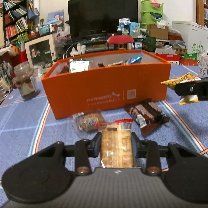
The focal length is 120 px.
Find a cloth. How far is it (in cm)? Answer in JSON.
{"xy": [18, 127], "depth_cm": 23.1}
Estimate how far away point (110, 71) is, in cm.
22.4
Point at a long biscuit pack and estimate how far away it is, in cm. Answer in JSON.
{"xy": [117, 146], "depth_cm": 12.6}
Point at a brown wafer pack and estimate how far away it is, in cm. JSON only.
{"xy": [145, 116], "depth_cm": 22.4}
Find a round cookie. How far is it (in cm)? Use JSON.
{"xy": [87, 121], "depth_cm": 21.7}
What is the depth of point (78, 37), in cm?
149.6
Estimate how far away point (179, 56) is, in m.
1.51
